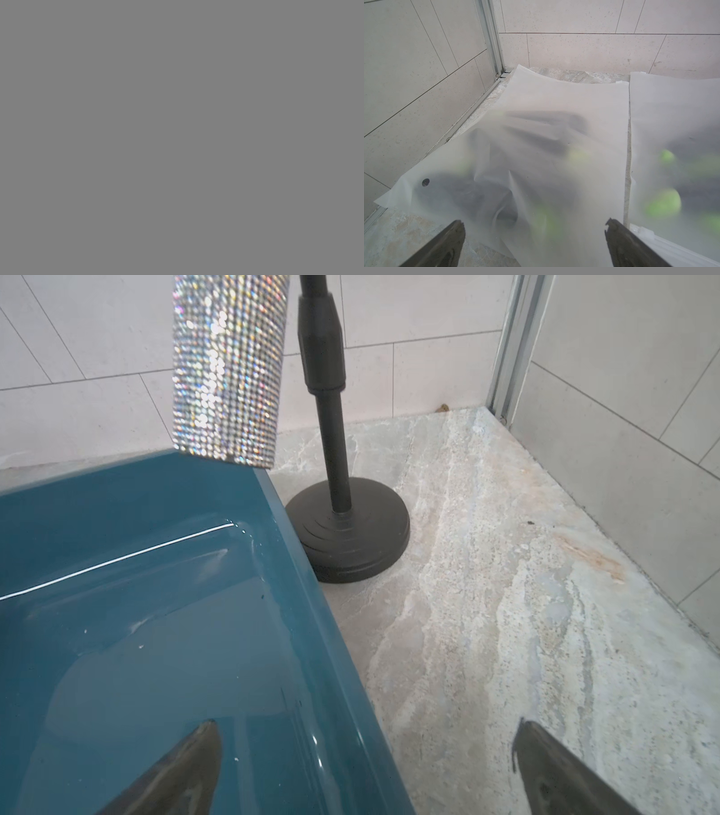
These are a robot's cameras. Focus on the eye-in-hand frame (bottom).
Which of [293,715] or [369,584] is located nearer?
[293,715]

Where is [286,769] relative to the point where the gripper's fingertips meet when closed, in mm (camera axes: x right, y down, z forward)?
(-41, 53, 60)

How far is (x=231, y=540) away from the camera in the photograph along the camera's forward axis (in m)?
0.27

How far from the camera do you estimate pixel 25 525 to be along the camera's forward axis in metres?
0.22

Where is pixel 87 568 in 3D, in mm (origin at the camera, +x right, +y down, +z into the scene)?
(-217, 17, 247)

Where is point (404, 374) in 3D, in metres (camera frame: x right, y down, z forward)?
(0.059, -0.208, 0.409)

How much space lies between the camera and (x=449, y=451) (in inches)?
13.86

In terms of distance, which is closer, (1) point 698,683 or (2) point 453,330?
(1) point 698,683

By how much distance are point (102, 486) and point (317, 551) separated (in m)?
0.17

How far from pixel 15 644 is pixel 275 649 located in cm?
19.2

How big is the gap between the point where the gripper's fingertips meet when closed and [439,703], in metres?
0.09

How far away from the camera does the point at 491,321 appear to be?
0.39 meters

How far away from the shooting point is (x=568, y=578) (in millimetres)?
225

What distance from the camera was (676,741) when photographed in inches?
5.89

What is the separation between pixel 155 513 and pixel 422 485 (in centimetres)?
24.0

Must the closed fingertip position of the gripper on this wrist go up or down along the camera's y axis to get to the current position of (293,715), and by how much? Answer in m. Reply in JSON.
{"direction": "down", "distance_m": 0.036}

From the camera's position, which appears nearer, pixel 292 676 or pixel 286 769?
pixel 286 769

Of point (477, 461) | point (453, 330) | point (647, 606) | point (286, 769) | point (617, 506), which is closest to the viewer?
point (286, 769)

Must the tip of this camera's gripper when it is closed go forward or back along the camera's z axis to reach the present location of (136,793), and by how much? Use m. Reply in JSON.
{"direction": "back", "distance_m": 0.031}

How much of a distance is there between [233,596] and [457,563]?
0.18 metres

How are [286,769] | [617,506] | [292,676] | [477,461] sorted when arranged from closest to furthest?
1. [286,769]
2. [292,676]
3. [617,506]
4. [477,461]

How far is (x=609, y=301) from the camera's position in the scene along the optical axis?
265 mm

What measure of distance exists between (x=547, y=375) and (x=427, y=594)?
0.29 metres

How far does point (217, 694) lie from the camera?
0.600 feet

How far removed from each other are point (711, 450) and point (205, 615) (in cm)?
36.1

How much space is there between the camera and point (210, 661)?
0.20 m

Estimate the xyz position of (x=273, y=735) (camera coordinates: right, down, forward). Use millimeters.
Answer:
(-47, 99, 164)
